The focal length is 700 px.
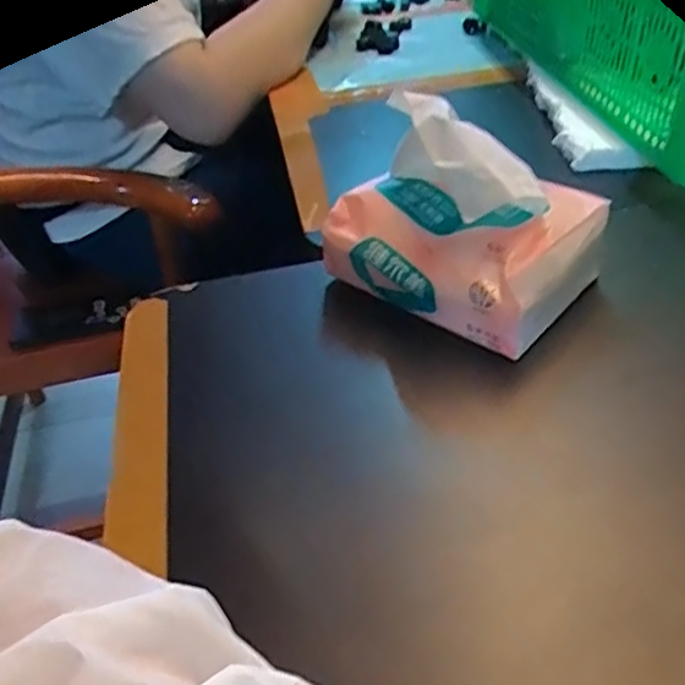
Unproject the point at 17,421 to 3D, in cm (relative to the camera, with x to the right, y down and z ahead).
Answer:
(-64.7, 15.7, 138.5)

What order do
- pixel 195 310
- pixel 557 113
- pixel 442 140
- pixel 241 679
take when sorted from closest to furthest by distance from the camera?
pixel 241 679 → pixel 442 140 → pixel 195 310 → pixel 557 113

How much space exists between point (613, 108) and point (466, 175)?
0.264 meters

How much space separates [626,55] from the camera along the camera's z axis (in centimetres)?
51.2

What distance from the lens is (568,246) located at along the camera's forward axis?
1.185 ft

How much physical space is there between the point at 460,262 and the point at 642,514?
1.083ft

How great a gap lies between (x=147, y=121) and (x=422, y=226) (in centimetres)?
52.7

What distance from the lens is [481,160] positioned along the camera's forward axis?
33.6 centimetres

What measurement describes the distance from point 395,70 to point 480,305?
48.7 cm

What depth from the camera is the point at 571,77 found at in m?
0.594

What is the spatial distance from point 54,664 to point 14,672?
0.011m

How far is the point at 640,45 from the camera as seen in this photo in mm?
488

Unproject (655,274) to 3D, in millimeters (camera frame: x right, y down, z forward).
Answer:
(217, -47, 483)

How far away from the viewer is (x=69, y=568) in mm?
226

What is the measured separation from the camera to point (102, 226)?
86.0 cm

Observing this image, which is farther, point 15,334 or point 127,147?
point 15,334

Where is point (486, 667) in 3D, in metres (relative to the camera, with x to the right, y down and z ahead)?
(0.122, 0.276, 0.591)

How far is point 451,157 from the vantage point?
0.348 metres

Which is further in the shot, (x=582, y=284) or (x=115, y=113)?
(x=115, y=113)

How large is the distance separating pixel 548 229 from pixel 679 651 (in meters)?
0.418

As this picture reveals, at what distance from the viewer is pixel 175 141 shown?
90.6 centimetres

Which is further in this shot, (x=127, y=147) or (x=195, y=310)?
(x=127, y=147)

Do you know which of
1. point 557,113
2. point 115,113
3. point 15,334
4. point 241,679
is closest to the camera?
point 241,679
